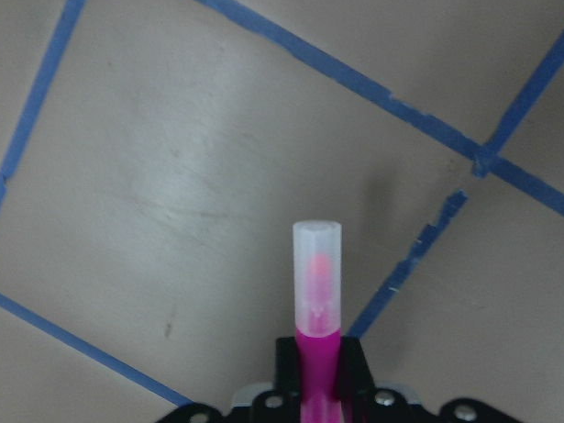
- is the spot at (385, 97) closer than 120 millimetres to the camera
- no
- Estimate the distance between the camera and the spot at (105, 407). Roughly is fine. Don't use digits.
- three hundred thirteen millimetres
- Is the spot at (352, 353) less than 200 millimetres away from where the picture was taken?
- yes
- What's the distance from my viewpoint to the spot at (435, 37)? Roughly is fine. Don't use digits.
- two hundred twenty millimetres
